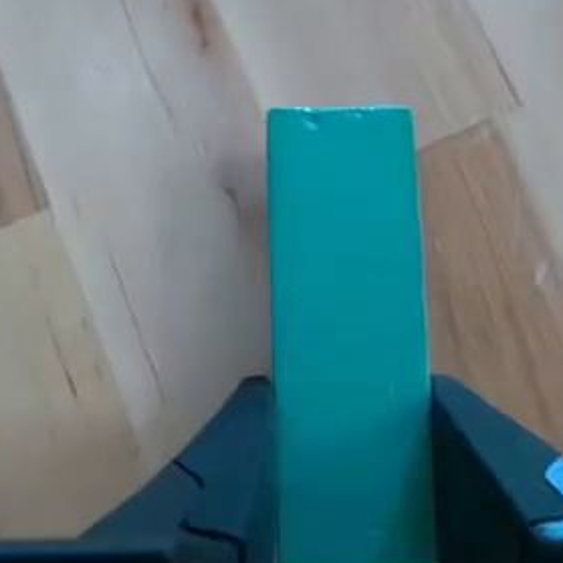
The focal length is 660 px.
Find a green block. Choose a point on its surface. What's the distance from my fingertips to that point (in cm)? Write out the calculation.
Where the fingertips would meet: pixel (345, 405), depth ≈ 10.9 cm
Green block: pixel (354, 376), depth ≈ 9.7 cm
Forward = object depth - fingertip depth = 9.7 - 10.9 = -1.2 cm
Right of the fingertips ≈ 0.0 cm
Down from the fingertips ≈ -0.6 cm
Distance = sqrt(forward^2 + right^2 + down^2) = sqrt((-1.2)^2 + 0.0^2 + (-0.6)^2) = 1.3 cm
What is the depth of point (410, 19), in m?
0.124
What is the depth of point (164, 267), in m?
0.122
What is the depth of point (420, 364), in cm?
9.6
